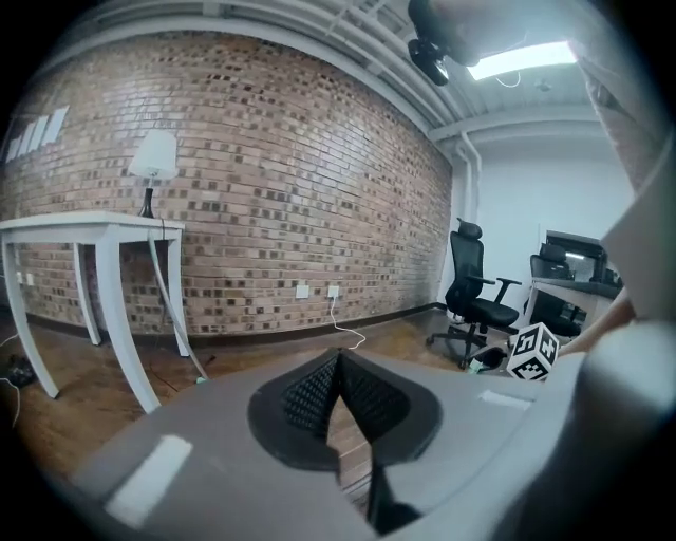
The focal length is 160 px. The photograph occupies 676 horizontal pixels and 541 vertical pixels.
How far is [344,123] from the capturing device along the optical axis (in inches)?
39.83

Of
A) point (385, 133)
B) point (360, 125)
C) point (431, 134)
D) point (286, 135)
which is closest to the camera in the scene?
point (286, 135)

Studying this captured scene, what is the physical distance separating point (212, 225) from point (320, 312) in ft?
3.089

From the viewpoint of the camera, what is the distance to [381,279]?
5.009 feet

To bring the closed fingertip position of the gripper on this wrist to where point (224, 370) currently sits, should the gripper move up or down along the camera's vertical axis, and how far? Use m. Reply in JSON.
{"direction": "down", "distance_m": 0.507}

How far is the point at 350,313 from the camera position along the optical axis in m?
1.384

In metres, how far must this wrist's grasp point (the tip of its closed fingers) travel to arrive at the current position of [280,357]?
1.026

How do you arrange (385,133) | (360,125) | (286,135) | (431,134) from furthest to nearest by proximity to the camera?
(431,134) > (385,133) > (360,125) > (286,135)

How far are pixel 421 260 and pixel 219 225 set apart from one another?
2.065 metres

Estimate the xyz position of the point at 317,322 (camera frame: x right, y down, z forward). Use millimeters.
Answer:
(-171, 423, 1222)

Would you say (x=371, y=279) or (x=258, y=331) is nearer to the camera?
(x=258, y=331)

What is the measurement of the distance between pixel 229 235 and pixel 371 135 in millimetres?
1402

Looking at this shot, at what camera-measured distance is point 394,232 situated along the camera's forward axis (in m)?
1.510

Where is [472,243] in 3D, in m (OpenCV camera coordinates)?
(1.298, -0.255, 1.271)

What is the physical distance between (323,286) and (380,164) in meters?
1.202

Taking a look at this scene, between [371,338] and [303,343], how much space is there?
1.888ft

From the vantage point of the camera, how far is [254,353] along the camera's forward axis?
892 mm

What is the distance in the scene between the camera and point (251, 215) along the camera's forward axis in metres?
0.845

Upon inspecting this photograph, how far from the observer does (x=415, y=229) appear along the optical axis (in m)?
1.696

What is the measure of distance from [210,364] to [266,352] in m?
0.356

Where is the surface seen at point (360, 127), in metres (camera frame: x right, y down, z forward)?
(0.187, -1.225, 1.091)

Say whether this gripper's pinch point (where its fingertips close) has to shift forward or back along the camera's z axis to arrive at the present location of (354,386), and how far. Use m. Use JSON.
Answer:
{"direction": "back", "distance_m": 0.032}

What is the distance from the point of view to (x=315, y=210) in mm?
1049

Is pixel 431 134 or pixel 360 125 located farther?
pixel 431 134

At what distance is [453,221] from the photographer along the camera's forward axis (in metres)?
2.164

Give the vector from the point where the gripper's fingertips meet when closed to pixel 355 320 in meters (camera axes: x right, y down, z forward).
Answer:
(0.145, 0.421, 1.325)
